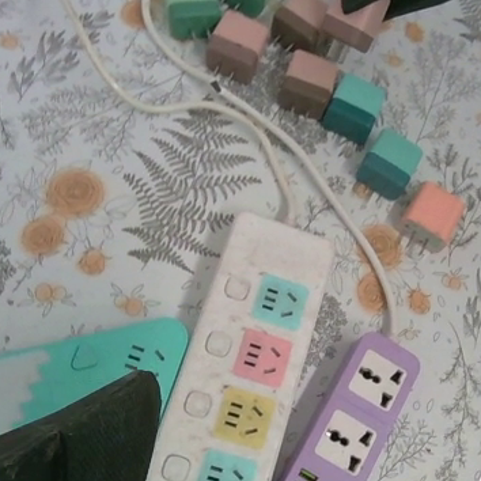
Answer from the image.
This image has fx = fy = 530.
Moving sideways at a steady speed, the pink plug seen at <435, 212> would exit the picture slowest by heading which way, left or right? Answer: Left.
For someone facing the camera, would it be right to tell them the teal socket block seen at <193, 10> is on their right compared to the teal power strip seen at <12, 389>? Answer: No.
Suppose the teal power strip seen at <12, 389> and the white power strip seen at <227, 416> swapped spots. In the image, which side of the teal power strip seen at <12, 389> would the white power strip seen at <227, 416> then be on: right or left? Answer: Left.
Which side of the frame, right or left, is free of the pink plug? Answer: Left.
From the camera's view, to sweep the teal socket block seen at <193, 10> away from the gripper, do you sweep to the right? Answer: No.
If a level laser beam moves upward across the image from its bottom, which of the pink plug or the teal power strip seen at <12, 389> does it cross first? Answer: The teal power strip.
